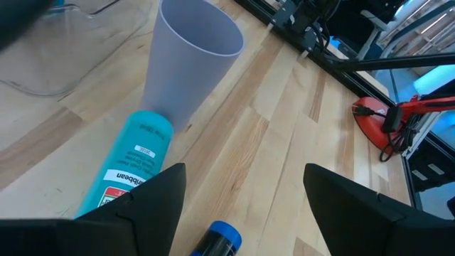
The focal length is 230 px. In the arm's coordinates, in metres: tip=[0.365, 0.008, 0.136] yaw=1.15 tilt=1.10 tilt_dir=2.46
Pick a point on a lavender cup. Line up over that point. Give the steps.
Lavender cup: at (186, 63)
Spot straight below the gripper: (170, 241)
Gap right in the picture ≈ -0.035 m, ignoring height (the point only appears right of the landing spot because of the viewpoint)
Gap up in the picture ≈ 0.101 m
Picture right, in the arm's axes = (cos(yaw), sin(yaw)) = (cos(1.15), sin(1.15)) = (0.408, 0.913)
Picture up, in the arm's axes = (-sin(yaw), cos(yaw)) = (-0.913, 0.408)
Move = gap right * picture right + gap up * picture up = -0.035 * (0.408, 0.913) + 0.101 * (-0.913, 0.408) = (-0.106, 0.009) m
New position = tip + move = (0.365, 0.008) + (-0.106, 0.009) = (0.259, 0.017) m
Length of the move = sqrt((-0.106)^2 + 0.009^2) = 0.106 m
Lined up to begin with (within 0.02 m)? 0.106 >= 0.02, so no
